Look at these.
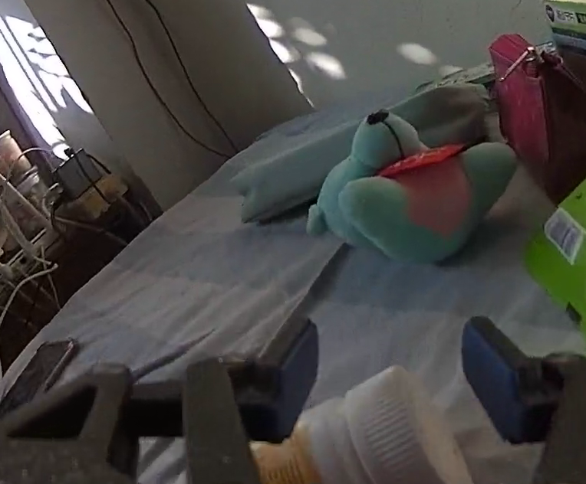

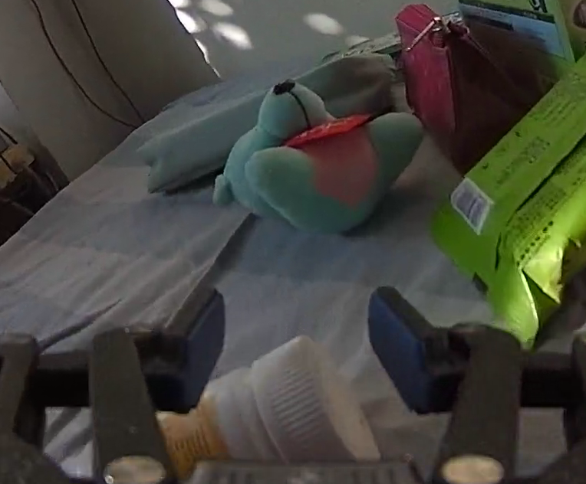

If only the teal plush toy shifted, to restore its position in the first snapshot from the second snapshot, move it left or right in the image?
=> right
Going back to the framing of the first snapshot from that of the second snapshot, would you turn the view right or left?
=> left
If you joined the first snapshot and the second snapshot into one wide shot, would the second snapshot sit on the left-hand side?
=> no
